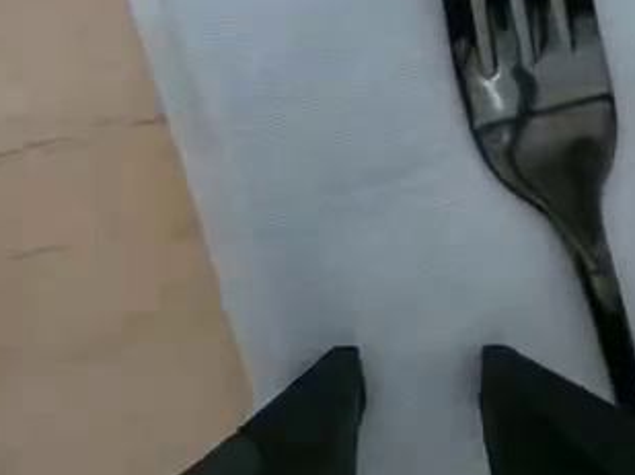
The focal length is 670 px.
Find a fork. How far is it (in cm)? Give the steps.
Location: (553, 128)
Edges: (486, 162), (615, 136)
Span in the image = sqrt((615 - 486)^2 + (162 - 136)^2) = 132 px
Physical span ≈ 2.1 cm
Distance from the camera = focal length * physical span / span in the image = 670 * 2.1 / 132 = 10.7 cm
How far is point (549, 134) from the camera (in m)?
0.106
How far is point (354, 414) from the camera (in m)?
0.093
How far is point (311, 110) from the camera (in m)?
0.109
